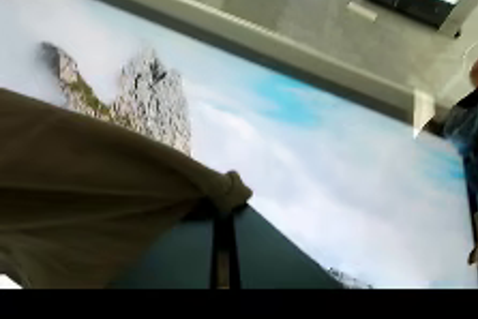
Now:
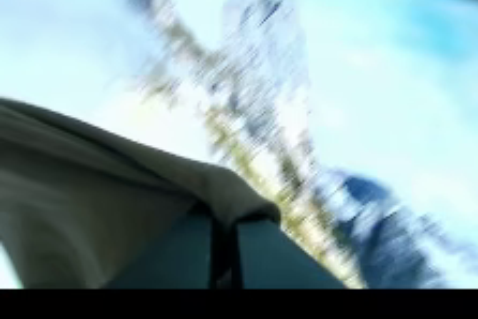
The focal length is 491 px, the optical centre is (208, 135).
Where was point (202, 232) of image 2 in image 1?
on the gripper
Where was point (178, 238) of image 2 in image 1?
on the gripper
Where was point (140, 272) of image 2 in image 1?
on the gripper
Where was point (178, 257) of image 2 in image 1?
on the gripper
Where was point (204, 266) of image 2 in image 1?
on the gripper
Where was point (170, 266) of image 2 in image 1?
on the gripper
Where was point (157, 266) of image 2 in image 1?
on the gripper
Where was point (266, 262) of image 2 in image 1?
on the gripper
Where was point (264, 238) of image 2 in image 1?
on the gripper
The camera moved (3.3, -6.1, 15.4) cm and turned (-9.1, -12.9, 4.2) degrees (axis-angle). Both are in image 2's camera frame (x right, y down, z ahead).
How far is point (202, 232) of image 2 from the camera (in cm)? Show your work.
Same point in image 1: it moves with the camera, so can't triangulate
Estimated depth ≈ 13.0 cm
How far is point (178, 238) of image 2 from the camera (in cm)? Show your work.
Same point in image 1: it moves with the camera, so can't triangulate
Estimated depth ≈ 12.5 cm
